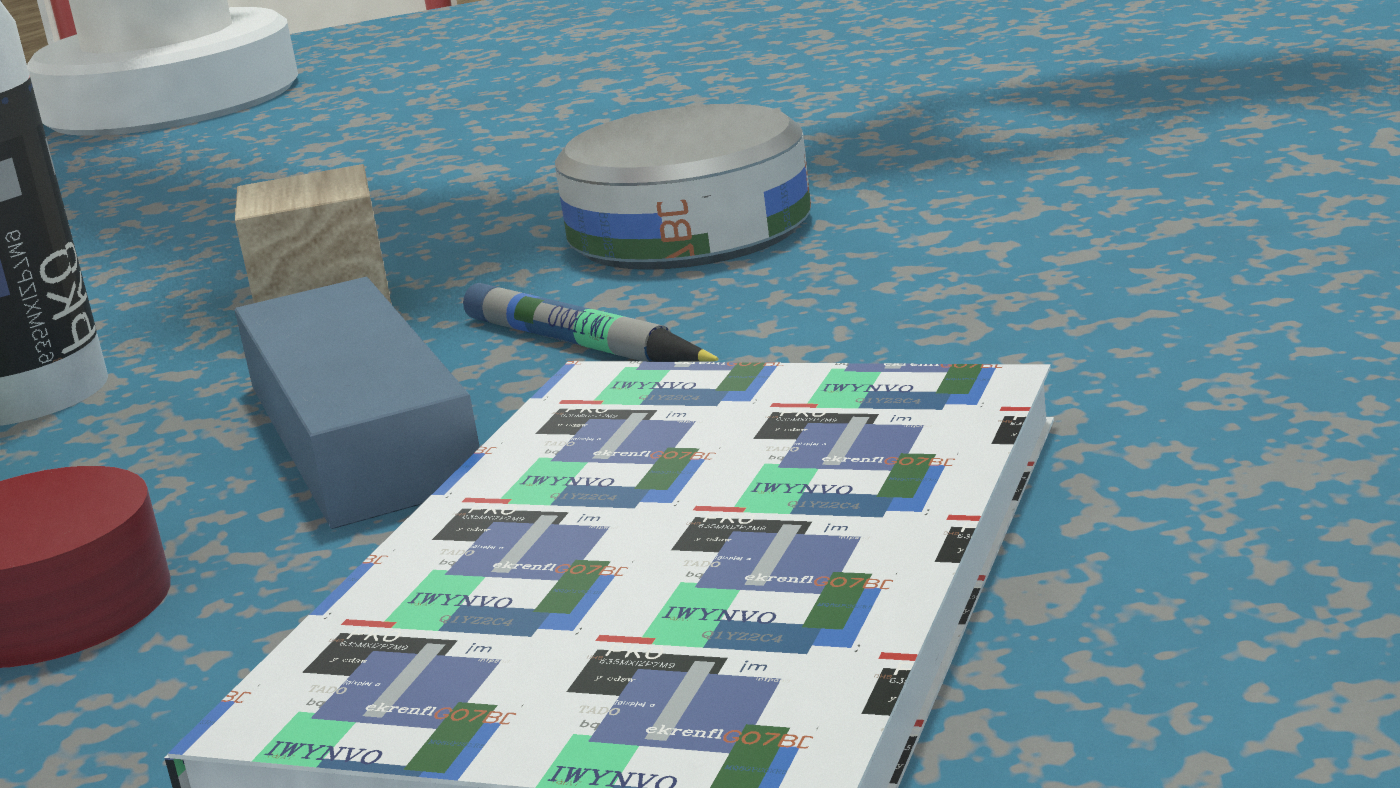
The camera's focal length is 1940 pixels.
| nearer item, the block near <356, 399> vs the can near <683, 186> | block |
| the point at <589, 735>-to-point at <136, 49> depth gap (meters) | 0.599 |
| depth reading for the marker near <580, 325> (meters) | 0.571 |
